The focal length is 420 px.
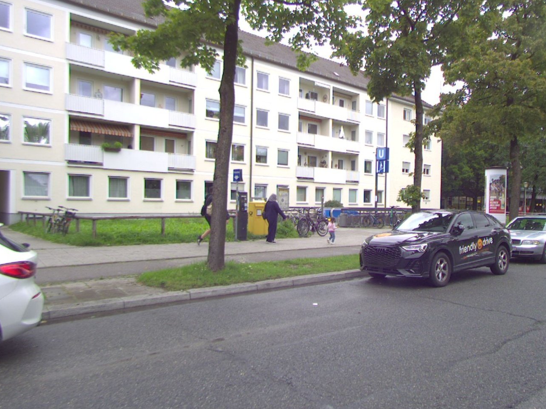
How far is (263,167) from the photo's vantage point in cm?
3445

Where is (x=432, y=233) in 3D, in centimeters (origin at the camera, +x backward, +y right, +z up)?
(-824, 323, -58)

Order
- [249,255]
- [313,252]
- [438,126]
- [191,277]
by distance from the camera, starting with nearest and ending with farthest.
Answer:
[191,277] → [249,255] → [313,252] → [438,126]

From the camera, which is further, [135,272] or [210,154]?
[210,154]

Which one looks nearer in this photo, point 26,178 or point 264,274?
point 264,274

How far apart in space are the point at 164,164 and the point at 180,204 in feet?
9.46

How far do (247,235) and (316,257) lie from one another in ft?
14.5

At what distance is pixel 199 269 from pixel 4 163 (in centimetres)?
2080

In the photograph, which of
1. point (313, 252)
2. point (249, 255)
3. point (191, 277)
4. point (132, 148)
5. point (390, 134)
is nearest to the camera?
point (191, 277)

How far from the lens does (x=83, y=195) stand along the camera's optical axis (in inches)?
1061

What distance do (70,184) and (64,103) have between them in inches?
181

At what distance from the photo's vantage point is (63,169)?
85.5 feet

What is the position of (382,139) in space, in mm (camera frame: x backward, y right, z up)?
(-44043, 11696, 6725)

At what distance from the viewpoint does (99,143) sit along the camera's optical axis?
93.3 ft

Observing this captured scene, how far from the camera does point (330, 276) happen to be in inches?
359

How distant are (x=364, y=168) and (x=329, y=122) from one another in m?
6.15

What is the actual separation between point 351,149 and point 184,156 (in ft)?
61.0

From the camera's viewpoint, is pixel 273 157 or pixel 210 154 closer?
pixel 210 154

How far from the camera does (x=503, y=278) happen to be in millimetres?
8943

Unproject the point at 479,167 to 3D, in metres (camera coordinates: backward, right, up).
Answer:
(-52.48, 26.91, 4.73)

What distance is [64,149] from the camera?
1025 inches

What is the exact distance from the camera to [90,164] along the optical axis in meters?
26.8

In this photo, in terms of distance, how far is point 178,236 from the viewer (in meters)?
14.2
